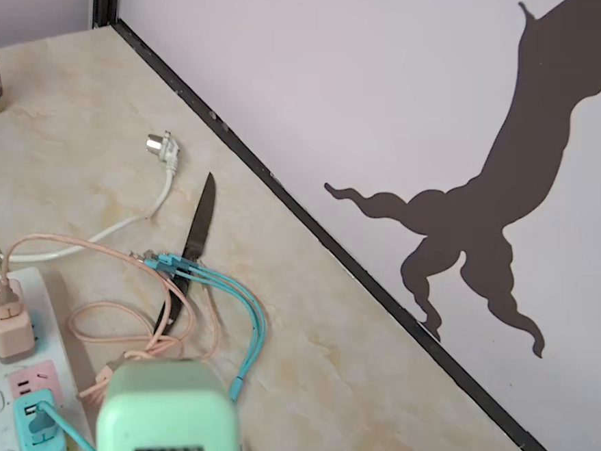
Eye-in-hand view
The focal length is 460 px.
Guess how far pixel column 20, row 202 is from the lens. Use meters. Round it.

0.42 m

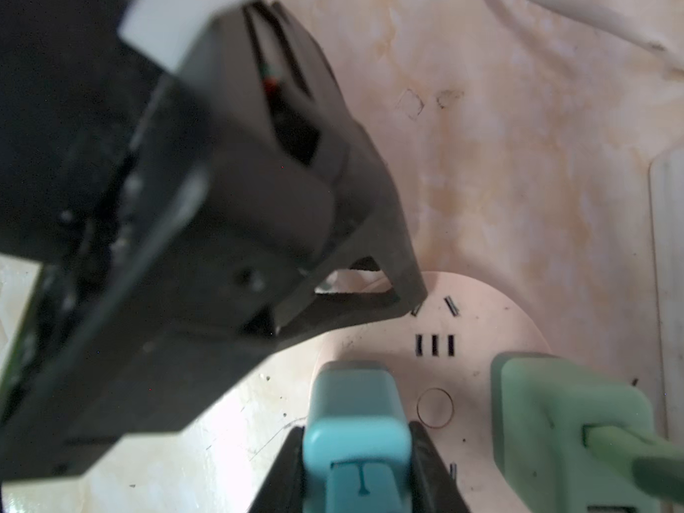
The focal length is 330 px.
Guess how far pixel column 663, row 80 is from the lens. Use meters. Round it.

0.16 m

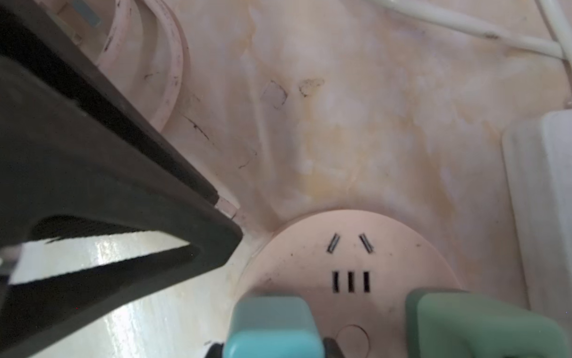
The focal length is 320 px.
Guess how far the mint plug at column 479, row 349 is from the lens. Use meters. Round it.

0.08 m

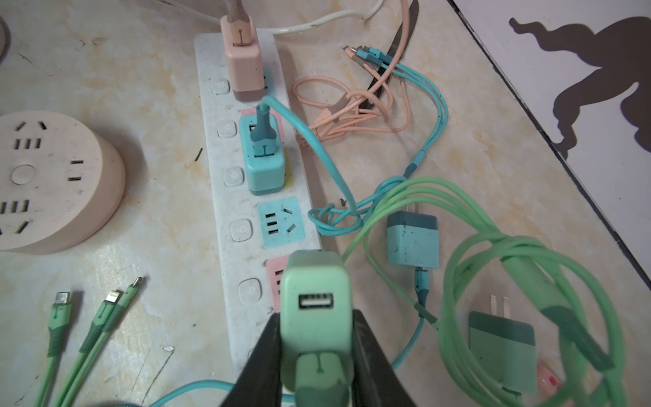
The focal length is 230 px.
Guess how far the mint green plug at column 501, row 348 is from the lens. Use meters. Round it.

0.18 m

